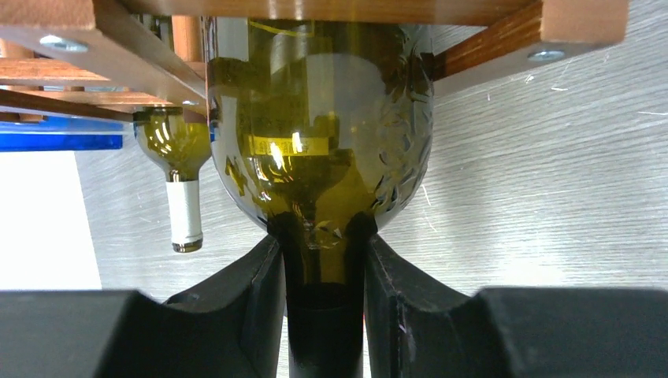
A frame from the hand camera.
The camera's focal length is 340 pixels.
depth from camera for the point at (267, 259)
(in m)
approx. 0.10 m
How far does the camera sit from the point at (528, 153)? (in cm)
approx. 22 cm
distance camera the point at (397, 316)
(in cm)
approx. 7 cm
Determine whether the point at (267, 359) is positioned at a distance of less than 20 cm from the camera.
yes
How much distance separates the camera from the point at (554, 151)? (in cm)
approx. 21 cm
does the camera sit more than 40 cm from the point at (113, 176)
yes
